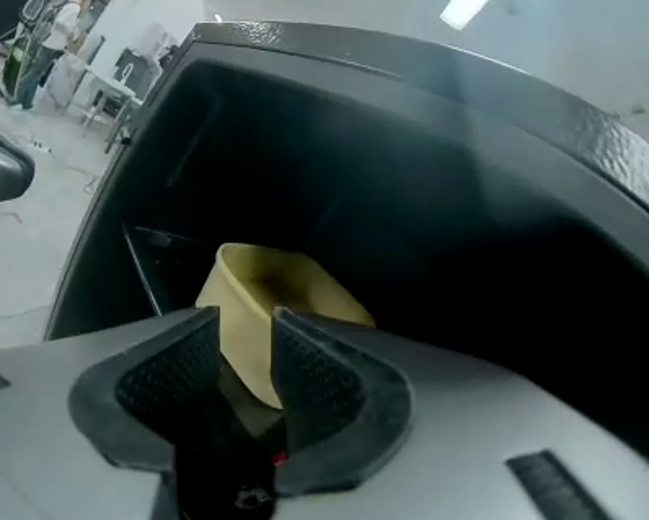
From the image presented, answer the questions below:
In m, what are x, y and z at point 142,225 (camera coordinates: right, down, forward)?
(-0.149, -0.022, 0.168)

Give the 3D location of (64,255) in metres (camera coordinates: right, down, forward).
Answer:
(-1.229, 0.063, 0.789)

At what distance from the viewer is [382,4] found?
4.955 ft

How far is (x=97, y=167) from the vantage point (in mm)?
1502

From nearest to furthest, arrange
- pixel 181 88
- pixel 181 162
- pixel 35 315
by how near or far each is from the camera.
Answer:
pixel 181 88
pixel 181 162
pixel 35 315

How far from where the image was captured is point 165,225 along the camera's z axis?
184mm

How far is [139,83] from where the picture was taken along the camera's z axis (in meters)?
1.99

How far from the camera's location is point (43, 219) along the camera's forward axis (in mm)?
763

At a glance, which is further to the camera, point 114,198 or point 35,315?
point 35,315

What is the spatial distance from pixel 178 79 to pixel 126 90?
3351mm

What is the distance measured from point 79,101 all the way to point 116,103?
0.64 metres

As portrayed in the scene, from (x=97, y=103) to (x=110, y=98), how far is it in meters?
0.24

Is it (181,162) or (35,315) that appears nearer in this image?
(181,162)

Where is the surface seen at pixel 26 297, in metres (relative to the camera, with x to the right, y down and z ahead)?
(-1.079, 0.242, 0.529)

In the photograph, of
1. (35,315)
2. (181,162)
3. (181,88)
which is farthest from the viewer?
(35,315)

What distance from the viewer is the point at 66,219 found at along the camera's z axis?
911mm

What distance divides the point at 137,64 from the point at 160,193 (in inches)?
142.36

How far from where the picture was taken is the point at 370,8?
5.329 feet

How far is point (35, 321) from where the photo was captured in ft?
1.71

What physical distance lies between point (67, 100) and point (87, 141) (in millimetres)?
969

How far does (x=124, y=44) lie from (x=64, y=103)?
119.1 centimetres

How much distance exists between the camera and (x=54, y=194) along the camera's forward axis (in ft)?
3.01
